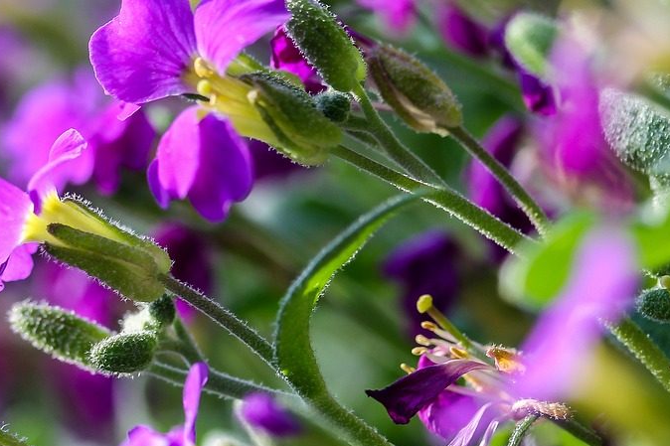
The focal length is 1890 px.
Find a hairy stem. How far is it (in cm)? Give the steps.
Position in the image: (504, 179)
Edge pixels: (455, 127), (547, 230)
Apparent span = sqrt((547 - 455)^2 + (230 - 127)^2) = 138 px
True span: about 1.1 cm
Depth = focal length * true span / apparent span = 1890 * 1.1 / 138 = 15.1 cm
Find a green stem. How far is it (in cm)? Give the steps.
Position in the image: (440, 200)
Edge pixels: (333, 149), (527, 240)
Apparent span = sqrt((527 - 333)^2 + (240 - 149)^2) = 214 px
True span: about 1.7 cm
Depth = focal length * true span / apparent span = 1890 * 1.7 / 214 = 15.0 cm
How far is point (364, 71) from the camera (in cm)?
15.7
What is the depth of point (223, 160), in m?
0.159
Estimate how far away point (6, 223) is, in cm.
15.6
